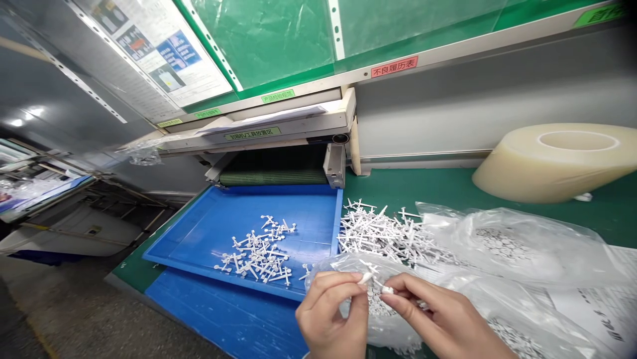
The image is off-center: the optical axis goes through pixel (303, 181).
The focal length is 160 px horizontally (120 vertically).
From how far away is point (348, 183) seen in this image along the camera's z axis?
56.6 cm

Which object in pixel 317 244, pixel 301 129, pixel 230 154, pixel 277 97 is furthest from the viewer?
pixel 230 154

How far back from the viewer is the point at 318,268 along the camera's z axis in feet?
0.853

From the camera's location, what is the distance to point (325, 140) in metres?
0.302

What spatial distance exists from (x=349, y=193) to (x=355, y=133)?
25.1 cm

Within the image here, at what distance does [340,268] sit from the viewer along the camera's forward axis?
0.249m

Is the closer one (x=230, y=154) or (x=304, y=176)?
(x=304, y=176)

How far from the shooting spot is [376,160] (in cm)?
60.2

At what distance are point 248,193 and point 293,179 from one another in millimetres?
294

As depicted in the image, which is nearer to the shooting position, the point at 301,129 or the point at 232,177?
the point at 301,129

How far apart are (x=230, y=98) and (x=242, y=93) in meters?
0.049

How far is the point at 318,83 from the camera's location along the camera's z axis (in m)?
0.328

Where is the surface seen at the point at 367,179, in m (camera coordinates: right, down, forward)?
(0.230, -0.009, 0.562)

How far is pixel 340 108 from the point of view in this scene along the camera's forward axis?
0.243 m

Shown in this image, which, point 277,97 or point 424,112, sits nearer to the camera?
point 277,97

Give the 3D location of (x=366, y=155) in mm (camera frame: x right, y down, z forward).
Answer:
(203, -108, 503)

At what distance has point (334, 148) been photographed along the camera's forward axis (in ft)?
1.593

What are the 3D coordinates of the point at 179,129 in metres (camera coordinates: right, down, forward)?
(-0.503, -0.282, 0.639)

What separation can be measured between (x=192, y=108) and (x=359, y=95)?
0.494 meters

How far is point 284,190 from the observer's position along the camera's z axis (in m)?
0.600

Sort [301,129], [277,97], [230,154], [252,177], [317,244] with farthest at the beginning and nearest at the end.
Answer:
[230,154] → [252,177] → [317,244] → [277,97] → [301,129]

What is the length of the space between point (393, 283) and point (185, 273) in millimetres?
580

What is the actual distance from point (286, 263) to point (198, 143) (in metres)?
0.462
